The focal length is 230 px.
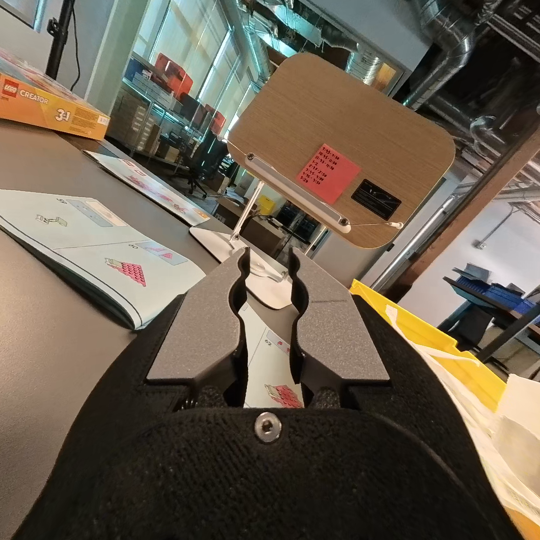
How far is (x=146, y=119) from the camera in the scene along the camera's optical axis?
10.223 feet

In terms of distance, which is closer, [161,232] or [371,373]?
[371,373]

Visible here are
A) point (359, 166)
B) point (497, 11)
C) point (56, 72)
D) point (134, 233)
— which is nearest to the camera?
point (134, 233)

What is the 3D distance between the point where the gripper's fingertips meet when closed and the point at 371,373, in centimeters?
10.3

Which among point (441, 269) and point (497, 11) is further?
point (441, 269)

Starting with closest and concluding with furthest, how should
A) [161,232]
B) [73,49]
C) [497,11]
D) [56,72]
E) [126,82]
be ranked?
[161,232] < [56,72] < [497,11] < [73,49] < [126,82]

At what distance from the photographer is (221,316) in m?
0.09

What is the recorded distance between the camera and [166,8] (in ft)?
10.36

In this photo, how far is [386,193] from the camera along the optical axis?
36.7 cm

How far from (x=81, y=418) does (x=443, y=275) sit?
523.0 centimetres

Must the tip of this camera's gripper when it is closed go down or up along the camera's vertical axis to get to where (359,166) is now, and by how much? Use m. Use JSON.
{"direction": "up", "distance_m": 0.159}

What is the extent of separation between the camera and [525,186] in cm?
271.2

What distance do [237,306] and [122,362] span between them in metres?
0.05

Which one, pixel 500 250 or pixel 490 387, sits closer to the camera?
pixel 490 387

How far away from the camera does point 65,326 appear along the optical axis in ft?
0.49

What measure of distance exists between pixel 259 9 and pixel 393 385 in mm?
4987

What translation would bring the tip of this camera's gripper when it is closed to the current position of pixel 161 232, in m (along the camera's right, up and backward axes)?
(-0.163, 0.043, -0.189)

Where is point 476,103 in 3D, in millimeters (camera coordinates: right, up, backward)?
(2518, 2040, -2769)

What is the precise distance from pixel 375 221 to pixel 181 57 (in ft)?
17.22

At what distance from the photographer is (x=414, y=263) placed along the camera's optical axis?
101.53 inches

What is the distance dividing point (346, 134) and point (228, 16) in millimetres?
5791

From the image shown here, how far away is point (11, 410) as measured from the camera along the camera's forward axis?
4.13 inches

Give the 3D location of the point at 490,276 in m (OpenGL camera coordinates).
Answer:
(1.826, -0.055, -1.875)

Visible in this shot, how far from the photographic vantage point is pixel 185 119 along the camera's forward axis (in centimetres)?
382.0

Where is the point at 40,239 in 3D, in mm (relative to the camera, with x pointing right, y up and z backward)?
(-195, 26, -192)

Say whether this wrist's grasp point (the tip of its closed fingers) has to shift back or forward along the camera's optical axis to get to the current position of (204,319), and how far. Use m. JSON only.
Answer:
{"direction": "back", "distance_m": 0.070}

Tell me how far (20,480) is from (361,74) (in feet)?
14.91
